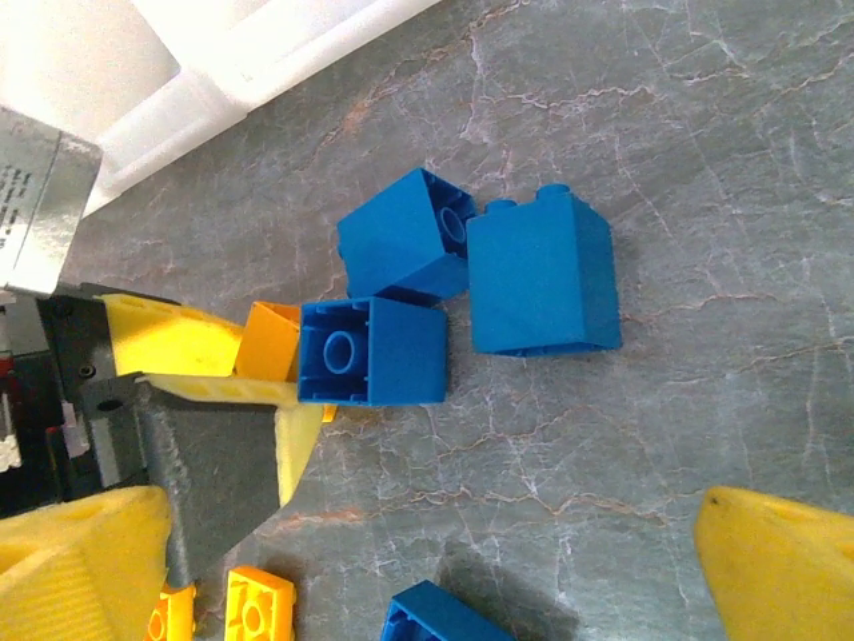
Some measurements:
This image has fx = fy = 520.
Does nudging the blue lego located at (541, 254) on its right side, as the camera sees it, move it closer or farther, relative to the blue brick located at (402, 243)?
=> closer
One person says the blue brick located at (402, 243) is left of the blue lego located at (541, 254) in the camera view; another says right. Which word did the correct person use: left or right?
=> left
